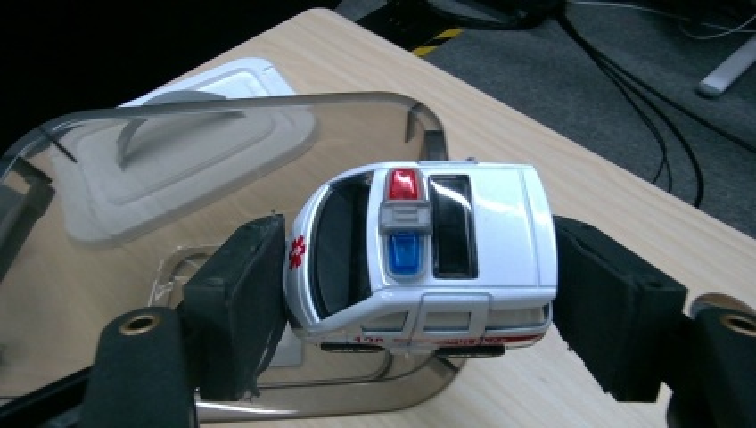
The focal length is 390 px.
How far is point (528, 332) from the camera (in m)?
0.080
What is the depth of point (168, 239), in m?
0.326
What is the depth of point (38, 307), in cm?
29.9
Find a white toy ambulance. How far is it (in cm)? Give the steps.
Position in the image: (427, 248)
Edge pixels: (286, 255), (557, 255)
Size in the image = 557 - 286 = 271 px
Physical size ≈ 5.7 cm
Depth = focal length · physical size / size in the image = 390 · 5.7 / 271 = 8.2 cm
